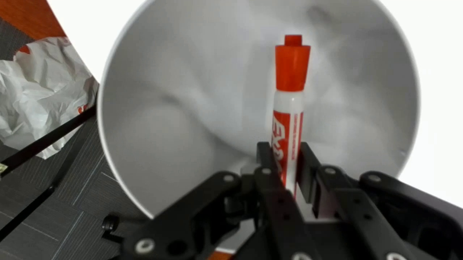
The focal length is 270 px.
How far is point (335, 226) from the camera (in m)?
0.093
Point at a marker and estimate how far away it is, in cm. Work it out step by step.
Pixel: (288, 105)
Edges: (272, 114), (302, 117)
Size in the image = √((302 − 272)² + (117 − 114)²) = 30 px
True size ≈ 1.6 cm
Distance from the camera = focal length × true size / size in the image = 270 × 1.6 / 30 = 14.4 cm
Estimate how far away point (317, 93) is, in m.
0.192
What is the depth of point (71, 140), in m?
1.069
